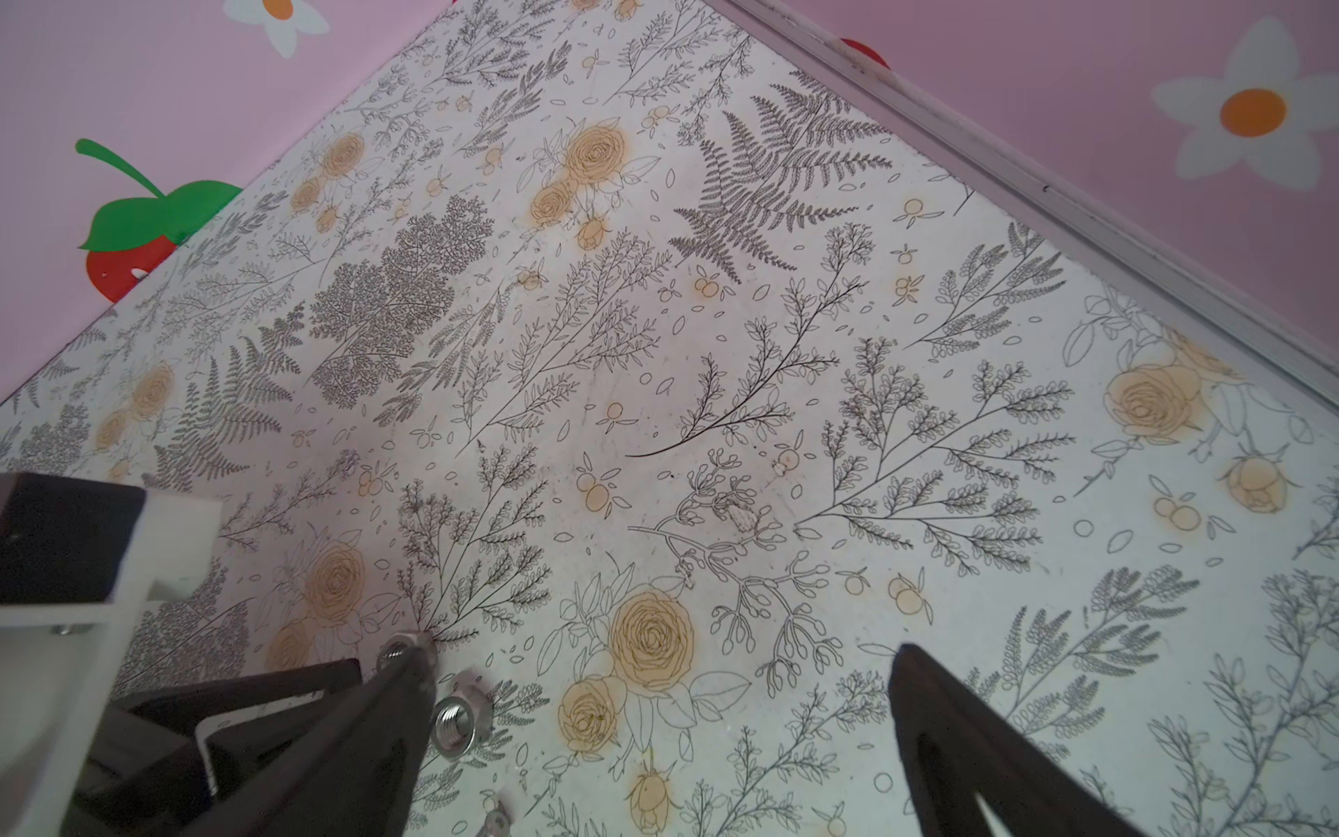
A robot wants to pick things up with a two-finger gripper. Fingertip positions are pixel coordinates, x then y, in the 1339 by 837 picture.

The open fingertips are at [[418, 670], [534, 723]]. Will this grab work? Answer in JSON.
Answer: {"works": true}

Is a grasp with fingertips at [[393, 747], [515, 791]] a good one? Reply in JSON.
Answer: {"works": false, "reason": "misses"}

